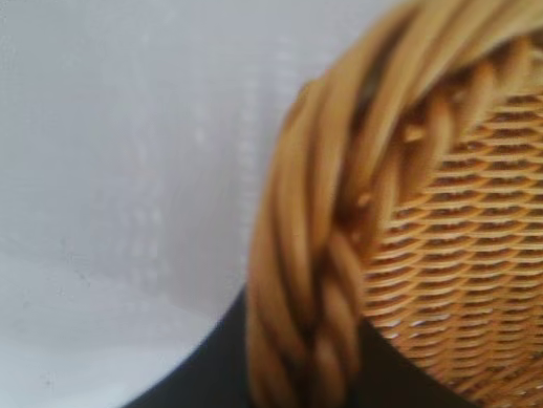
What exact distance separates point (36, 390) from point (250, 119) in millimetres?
116

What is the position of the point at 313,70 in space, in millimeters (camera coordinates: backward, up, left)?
(-166, 41, -13)

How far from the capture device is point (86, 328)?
0.600 ft

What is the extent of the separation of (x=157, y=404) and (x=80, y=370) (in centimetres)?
13.3

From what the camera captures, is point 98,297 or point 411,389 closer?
point 411,389

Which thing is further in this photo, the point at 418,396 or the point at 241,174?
the point at 241,174

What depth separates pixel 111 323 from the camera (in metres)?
0.184

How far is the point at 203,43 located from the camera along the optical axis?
0.156 metres

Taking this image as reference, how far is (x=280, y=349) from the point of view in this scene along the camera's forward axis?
0.301ft

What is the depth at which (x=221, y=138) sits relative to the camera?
16.9 cm

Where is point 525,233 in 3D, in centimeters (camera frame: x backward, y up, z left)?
(-15.8, -0.9, -7.5)

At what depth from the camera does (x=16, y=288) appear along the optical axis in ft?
0.561

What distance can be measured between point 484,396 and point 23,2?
0.184 metres

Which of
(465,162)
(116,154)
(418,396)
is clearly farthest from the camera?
(116,154)

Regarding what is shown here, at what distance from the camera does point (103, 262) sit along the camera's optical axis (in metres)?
0.175

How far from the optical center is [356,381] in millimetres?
76

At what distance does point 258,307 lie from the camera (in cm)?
10.0

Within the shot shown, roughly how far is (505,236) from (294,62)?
3.21 inches

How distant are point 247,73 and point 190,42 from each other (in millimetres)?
19

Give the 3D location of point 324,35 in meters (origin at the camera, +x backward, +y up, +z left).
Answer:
(-0.161, 0.050, -0.016)

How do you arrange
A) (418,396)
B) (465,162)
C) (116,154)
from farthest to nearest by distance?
(116,154), (465,162), (418,396)

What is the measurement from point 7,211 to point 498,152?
0.455 ft
